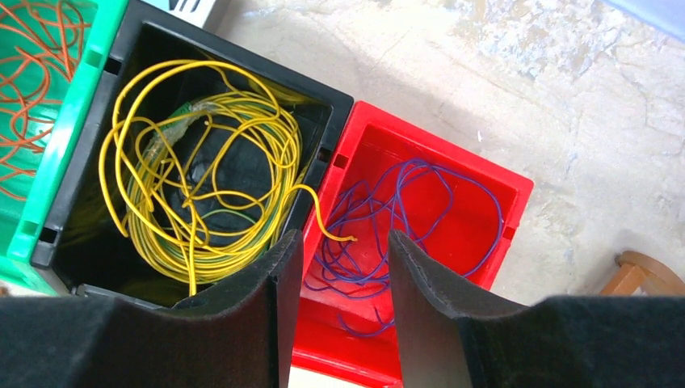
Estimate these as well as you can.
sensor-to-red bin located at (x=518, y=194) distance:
8.3 in.
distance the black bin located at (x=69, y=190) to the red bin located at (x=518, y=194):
9.6 in.
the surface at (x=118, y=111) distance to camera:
6.8 in.
